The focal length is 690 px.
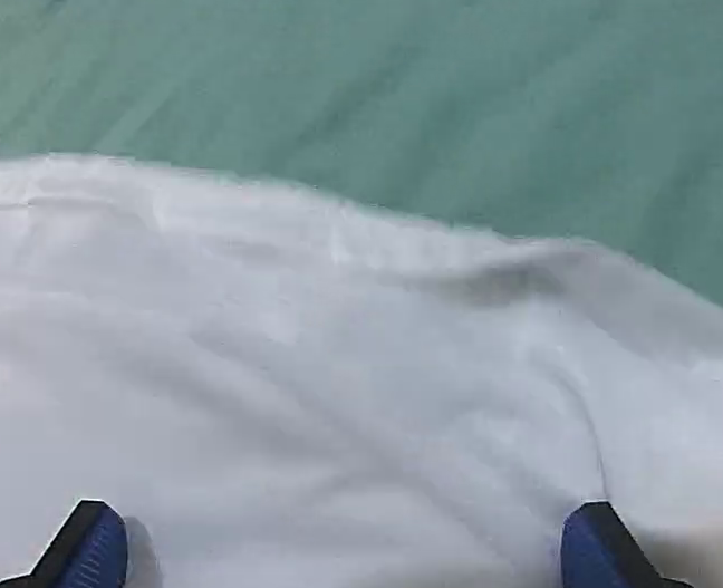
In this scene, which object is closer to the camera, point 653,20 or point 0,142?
point 653,20

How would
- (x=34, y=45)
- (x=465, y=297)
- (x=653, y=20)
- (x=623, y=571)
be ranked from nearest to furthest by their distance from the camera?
(x=623, y=571) → (x=465, y=297) → (x=653, y=20) → (x=34, y=45)

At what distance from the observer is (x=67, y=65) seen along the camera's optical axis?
226 mm

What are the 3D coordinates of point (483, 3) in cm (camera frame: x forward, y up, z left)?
(18.1, 8.2, -3.5)

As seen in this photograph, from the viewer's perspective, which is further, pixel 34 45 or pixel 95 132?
pixel 34 45

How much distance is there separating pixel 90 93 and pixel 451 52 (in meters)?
0.121

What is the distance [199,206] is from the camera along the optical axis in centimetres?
17.0

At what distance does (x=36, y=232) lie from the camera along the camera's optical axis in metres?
0.184

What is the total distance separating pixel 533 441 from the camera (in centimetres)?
12.3

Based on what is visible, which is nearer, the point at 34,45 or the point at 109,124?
the point at 109,124

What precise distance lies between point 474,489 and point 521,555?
0.015 meters

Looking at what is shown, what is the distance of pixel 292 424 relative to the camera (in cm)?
13.5

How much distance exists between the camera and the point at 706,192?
0.136 metres

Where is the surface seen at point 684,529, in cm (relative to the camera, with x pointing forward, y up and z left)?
(10.6, -4.0, -5.7)

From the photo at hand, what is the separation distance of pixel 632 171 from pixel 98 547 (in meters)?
0.132

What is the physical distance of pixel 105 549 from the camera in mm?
108

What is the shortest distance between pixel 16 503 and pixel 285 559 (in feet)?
0.229

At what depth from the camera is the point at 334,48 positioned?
18.7 cm

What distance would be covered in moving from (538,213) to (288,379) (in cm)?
6.4

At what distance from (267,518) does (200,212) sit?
0.079 meters

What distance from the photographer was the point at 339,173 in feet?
0.539

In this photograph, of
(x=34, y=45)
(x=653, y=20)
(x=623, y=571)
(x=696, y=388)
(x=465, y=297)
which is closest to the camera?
(x=623, y=571)

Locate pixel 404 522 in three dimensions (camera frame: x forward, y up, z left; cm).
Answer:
(12.0, -4.1, -0.8)
